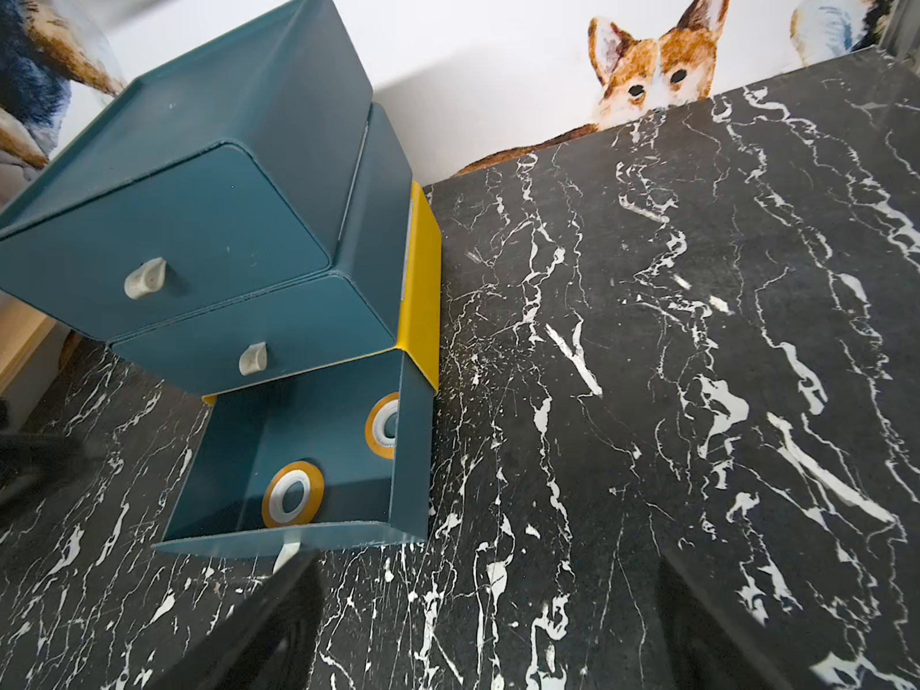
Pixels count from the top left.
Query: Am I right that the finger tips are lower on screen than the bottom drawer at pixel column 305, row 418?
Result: yes
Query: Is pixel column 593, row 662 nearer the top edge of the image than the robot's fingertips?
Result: no
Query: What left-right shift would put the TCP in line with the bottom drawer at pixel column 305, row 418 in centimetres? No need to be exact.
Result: left by 18
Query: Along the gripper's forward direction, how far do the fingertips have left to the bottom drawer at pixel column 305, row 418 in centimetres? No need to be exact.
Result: 24
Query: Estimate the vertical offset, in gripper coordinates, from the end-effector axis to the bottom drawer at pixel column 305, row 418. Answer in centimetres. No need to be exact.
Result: down by 13
